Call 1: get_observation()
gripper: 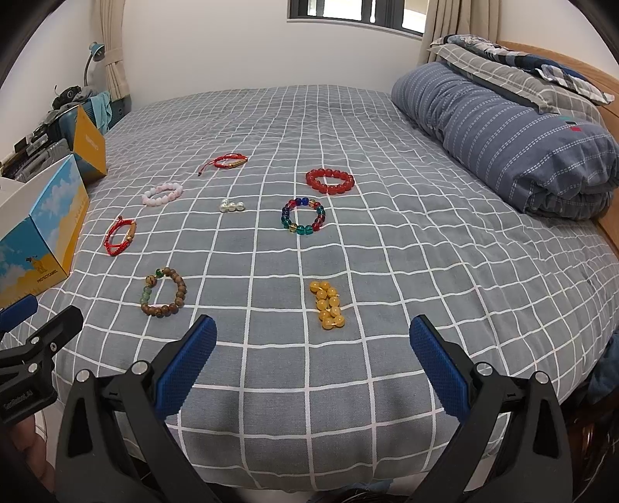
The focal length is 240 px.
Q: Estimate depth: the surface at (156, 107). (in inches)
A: Approximately 34.2 inches
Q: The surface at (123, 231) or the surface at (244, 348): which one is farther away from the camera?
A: The surface at (123, 231)
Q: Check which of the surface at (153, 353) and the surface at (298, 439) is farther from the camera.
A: The surface at (153, 353)
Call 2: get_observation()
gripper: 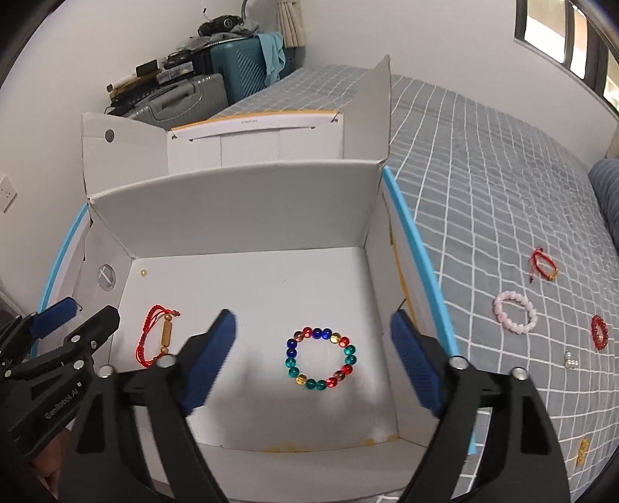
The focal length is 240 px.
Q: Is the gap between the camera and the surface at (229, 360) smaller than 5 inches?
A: No
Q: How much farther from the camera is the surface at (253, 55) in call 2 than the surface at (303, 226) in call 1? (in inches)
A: 15.4 inches
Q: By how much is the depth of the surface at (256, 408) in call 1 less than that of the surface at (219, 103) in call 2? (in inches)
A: 21.9 inches
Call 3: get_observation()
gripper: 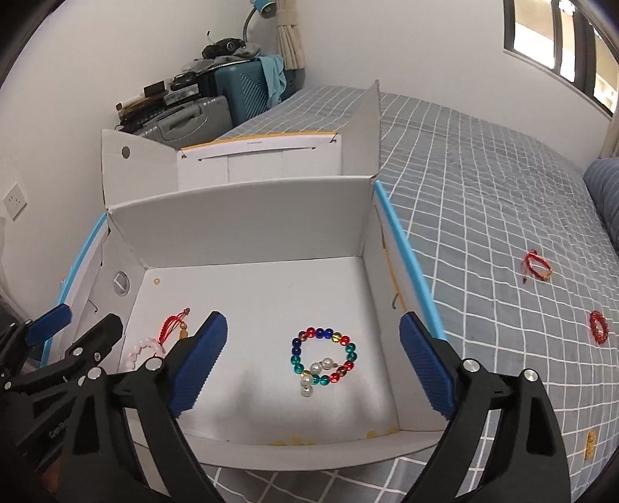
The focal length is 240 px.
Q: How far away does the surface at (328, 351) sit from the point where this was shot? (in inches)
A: Approximately 9.0 inches
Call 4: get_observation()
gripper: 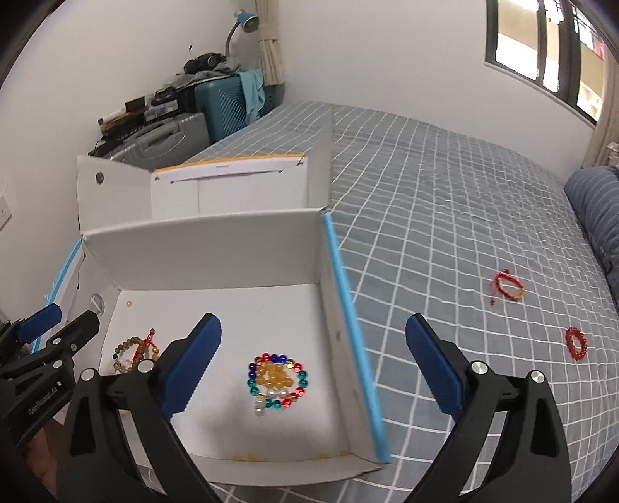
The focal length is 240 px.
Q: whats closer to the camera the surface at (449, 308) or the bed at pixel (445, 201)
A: The surface at (449, 308)
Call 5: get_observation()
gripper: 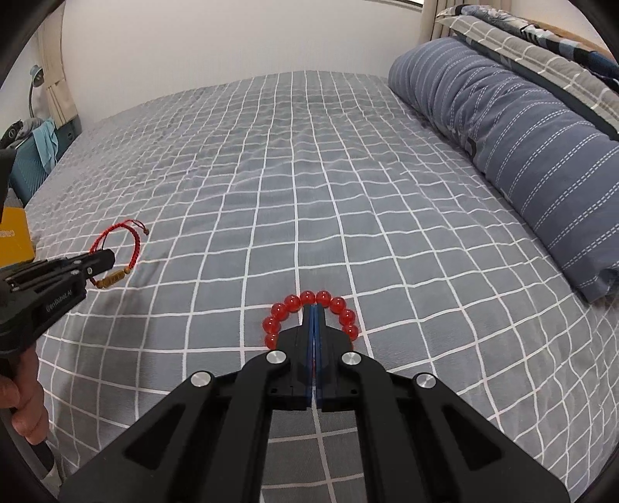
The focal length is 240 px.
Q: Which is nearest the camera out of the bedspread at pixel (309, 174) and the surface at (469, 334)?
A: The surface at (469, 334)
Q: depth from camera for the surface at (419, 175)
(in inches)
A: Approximately 14.0 inches
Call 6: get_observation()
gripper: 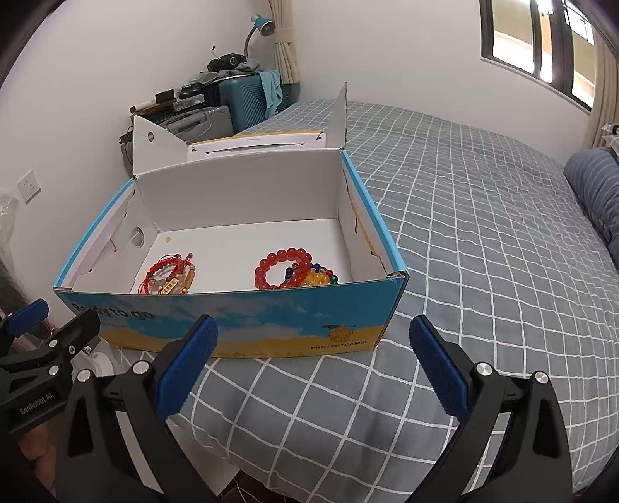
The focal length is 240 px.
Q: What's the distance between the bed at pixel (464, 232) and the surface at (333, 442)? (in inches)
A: Approximately 15.0 inches
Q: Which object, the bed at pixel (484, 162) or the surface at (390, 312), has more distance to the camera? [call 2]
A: The bed at pixel (484, 162)
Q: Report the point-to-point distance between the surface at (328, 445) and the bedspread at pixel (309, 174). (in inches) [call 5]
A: Approximately 13.3 inches
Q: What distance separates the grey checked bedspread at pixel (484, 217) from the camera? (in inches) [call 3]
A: Approximately 15.1 inches
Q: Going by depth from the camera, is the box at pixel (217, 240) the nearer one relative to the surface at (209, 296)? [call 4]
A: Yes
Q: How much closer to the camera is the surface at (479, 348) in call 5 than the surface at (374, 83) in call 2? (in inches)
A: 2.1 inches
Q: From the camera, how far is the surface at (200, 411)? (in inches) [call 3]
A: Approximately 7.1 inches
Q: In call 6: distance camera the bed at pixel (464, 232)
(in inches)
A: Approximately 14.3 inches
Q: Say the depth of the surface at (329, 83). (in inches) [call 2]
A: Approximately 30.4 inches
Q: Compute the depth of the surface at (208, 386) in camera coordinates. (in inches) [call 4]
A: Approximately 8.4 inches
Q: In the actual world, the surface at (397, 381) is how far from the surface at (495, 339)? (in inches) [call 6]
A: Approximately 5.4 inches
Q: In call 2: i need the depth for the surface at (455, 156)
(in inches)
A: Approximately 18.8 inches
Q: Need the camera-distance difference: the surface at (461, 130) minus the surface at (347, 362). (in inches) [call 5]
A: Approximately 13.0 inches
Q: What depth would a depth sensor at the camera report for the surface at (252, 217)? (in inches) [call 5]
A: Approximately 11.0 inches
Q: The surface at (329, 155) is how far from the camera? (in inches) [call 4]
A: Approximately 9.3 inches
